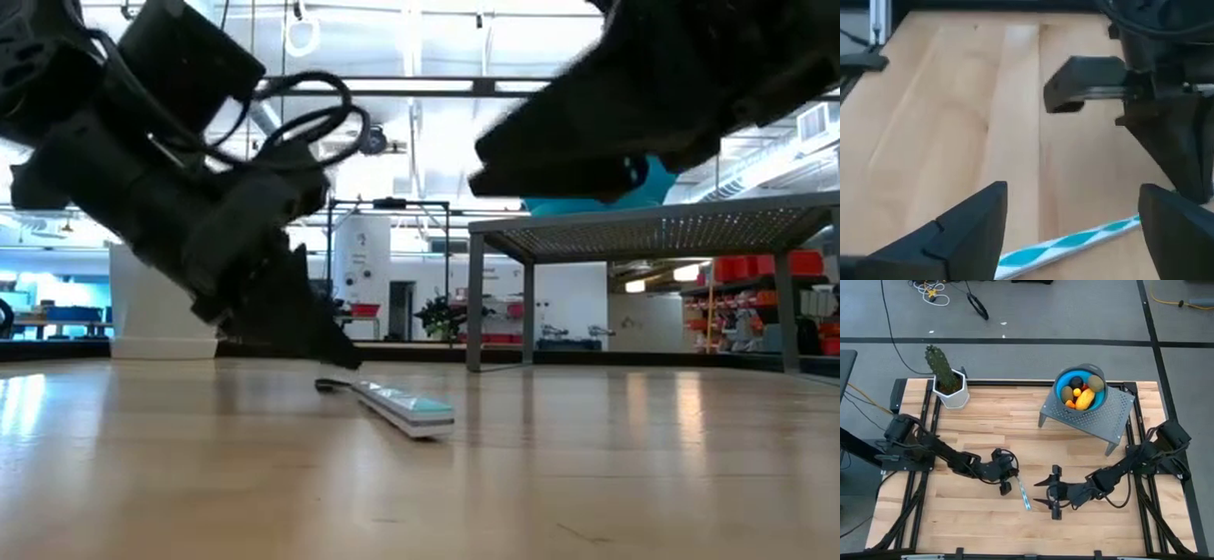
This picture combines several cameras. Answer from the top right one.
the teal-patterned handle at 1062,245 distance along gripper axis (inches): 2.8
